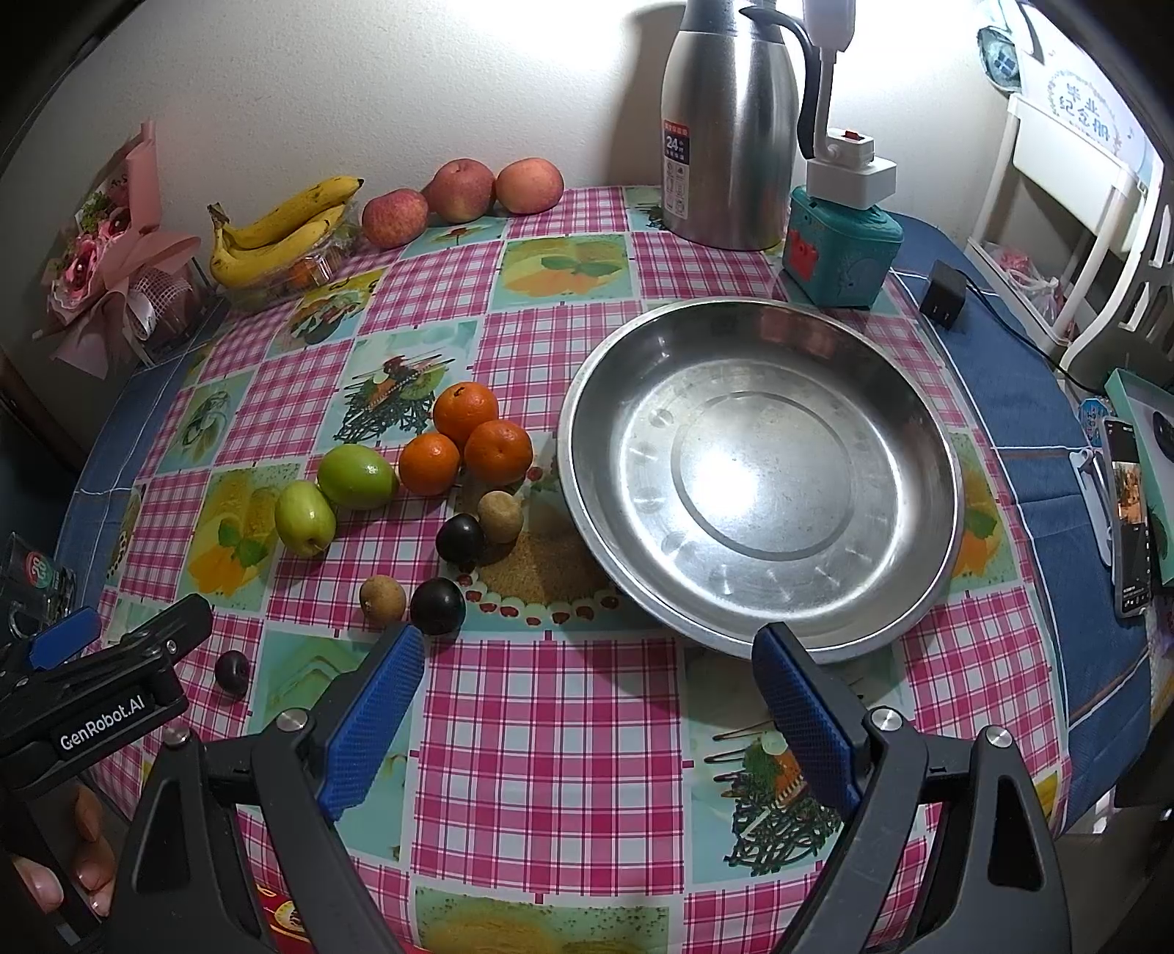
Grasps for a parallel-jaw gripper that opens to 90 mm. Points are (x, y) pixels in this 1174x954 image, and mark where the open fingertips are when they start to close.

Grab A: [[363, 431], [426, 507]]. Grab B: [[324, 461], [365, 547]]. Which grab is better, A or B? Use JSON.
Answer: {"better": "B", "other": "slips"}

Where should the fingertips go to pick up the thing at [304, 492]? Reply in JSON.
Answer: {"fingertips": [[274, 541], [357, 556]]}

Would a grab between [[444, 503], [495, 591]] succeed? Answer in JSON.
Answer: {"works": true}

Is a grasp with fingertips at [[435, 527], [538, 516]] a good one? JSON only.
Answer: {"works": true}

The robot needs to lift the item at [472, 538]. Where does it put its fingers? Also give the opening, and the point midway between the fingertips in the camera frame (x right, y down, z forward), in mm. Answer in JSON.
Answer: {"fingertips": [[467, 506], [503, 570]], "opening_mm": 45, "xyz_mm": [-54, 17, 237]}

